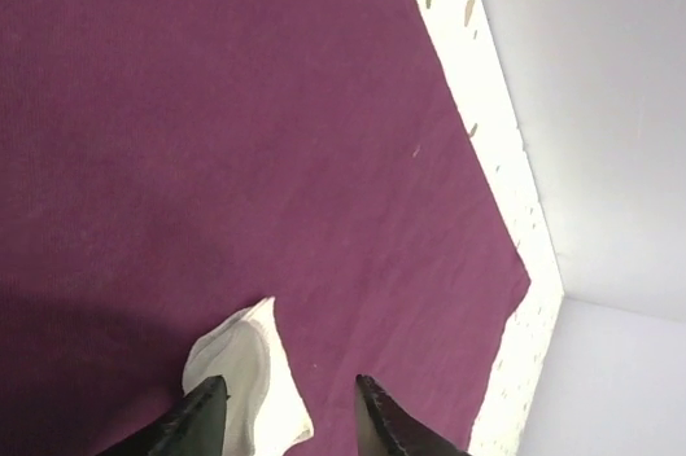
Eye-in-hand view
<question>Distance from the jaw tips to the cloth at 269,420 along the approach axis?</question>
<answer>13 millimeters</answer>
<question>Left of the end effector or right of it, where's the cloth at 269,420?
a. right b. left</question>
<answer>b</answer>
